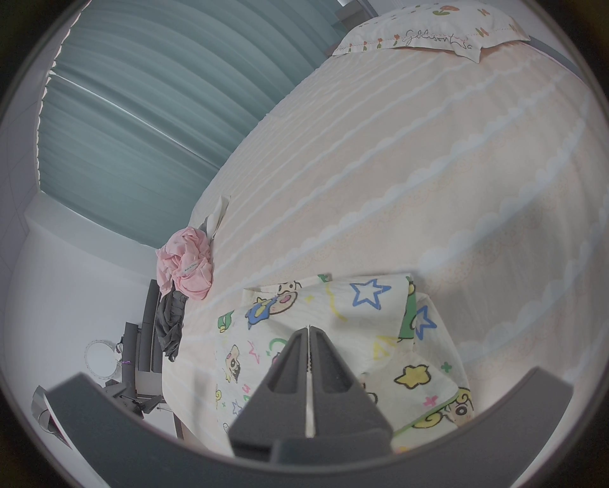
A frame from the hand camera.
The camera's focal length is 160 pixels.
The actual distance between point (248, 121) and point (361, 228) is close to 1.417 meters.
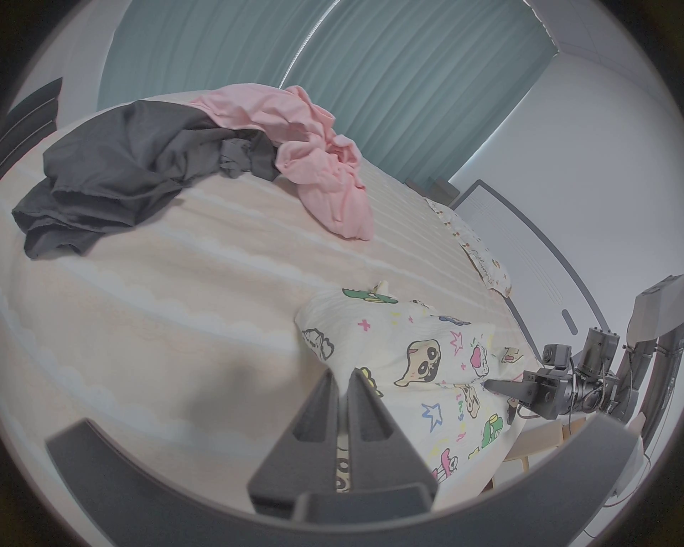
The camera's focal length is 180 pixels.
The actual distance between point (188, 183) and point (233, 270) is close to 0.150 meters.
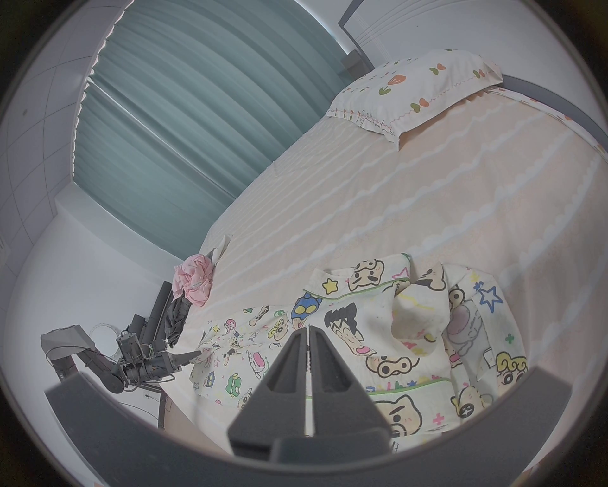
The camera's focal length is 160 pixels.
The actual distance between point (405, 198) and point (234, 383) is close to 0.424 meters.
